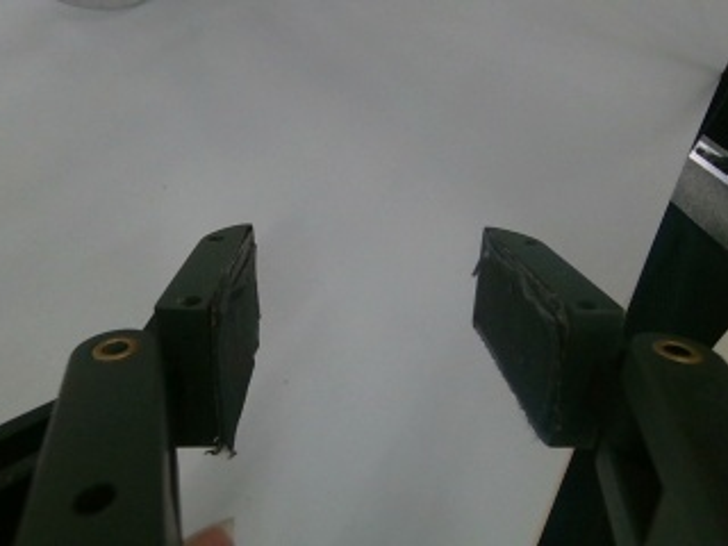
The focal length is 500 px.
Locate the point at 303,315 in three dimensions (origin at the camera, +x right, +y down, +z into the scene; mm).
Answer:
(-22, 15, 179)

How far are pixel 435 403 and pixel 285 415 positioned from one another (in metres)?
0.056

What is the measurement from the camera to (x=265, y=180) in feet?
0.652

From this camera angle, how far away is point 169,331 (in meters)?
0.077

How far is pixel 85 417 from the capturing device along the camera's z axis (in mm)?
60

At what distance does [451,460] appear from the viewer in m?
0.174

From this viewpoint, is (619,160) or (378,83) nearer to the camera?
(378,83)

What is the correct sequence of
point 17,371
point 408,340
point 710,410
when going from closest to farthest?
1. point 710,410
2. point 17,371
3. point 408,340

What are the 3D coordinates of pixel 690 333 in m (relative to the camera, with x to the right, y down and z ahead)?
(0.221, 0.041, 0.345)

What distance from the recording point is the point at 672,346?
0.250 ft

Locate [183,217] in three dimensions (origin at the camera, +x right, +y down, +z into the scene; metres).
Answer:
(-0.067, -0.021, 0.179)

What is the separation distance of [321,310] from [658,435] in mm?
130

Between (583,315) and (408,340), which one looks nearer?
(583,315)

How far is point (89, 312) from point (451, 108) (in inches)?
7.71

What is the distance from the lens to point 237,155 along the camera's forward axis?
0.199 meters

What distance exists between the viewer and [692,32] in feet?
1.309

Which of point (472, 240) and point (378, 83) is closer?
point (472, 240)

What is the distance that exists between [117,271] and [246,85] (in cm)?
10.5

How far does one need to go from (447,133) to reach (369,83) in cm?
4.6

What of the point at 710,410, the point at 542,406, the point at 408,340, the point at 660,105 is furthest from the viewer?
the point at 660,105

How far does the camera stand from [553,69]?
307mm

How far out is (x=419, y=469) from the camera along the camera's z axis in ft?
0.553

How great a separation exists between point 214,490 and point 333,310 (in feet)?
0.237
